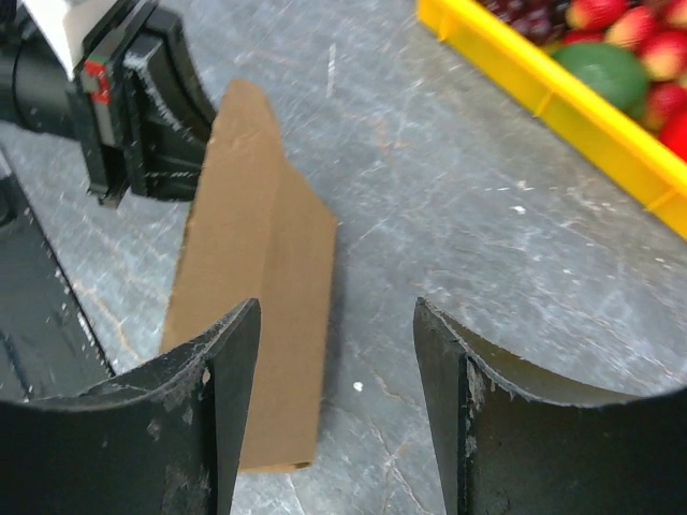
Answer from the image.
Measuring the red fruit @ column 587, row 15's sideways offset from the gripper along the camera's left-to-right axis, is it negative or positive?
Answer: Positive
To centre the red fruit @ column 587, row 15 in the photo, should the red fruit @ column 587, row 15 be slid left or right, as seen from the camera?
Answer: Left
